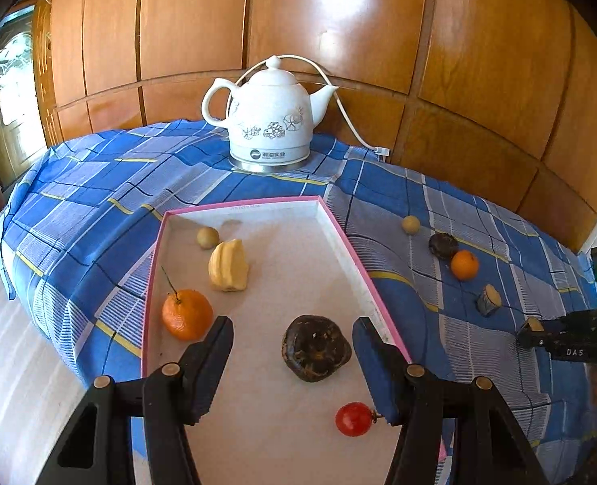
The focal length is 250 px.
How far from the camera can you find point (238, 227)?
0.28 meters

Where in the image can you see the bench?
[92,200]

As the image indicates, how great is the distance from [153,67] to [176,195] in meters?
0.54

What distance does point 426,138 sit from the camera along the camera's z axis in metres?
0.47

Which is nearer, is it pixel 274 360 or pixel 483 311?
pixel 274 360

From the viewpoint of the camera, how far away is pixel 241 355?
174mm

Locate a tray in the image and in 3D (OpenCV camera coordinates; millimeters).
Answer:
[336,233], at (40, -10, 255)

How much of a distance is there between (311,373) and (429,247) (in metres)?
0.24

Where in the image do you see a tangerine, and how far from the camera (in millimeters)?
[187, 313], 163 millimeters

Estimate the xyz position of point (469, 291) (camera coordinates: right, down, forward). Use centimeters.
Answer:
(21.9, 5.9, 25.7)

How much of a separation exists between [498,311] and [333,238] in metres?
0.24

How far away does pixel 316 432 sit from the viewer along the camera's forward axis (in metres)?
0.14

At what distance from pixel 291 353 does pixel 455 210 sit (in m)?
0.41

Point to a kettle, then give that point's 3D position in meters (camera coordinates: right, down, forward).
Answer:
(272, 116), at (-0.039, -0.193, 0.342)

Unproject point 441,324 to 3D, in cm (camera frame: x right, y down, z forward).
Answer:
(14.8, 8.3, 21.4)

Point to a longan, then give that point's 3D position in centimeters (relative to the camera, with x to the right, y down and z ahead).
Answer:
[207,238], at (-9.4, -0.5, 24.5)

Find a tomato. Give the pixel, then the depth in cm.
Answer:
(353, 419), 12.6 cm

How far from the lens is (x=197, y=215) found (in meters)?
0.27

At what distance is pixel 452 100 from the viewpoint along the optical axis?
0.39 m

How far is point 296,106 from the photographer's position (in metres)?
0.35

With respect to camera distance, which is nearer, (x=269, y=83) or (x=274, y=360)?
(x=274, y=360)

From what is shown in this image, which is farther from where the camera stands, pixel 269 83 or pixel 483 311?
pixel 269 83

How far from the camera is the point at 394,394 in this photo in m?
0.06
